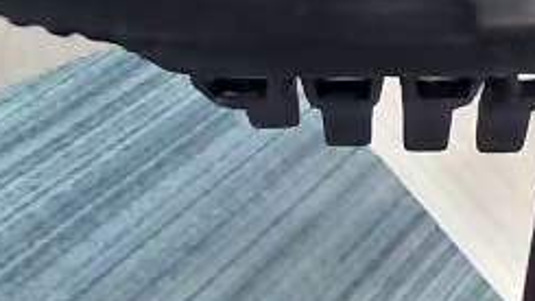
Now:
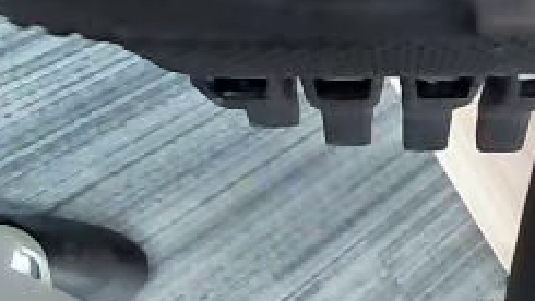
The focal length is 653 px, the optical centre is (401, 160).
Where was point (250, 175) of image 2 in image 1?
[230, 266]
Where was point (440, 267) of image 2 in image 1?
out of view
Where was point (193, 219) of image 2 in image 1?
out of view
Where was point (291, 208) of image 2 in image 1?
[279, 293]
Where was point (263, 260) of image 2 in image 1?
out of view
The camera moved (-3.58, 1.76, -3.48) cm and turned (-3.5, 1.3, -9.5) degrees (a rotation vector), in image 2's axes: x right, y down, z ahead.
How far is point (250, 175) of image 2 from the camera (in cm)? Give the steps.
In image 1: (230, 266)
Lens distortion: small
With the camera's turn undone = (230, 266) rotated by (3.5, -1.3, 9.5) degrees = (203, 195)
Parallax in x = 203 − 250 = -47 px
Pixels from centre = 203 − 401 = -198 px
Depth = (focal length × move right − pixels from centre × move ahead) ÷ parallax = (653 × (-3.58) − (-198) × (-3.48)) ÷ (-47) = (-2337.74 − 689.04) ÷ (-47) = -3026.78 ÷ (-47) = 64.4 cm
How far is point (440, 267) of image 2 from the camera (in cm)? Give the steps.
In image 1: out of view, so can't triangulate
Depth by eye ≈ 73.0 cm
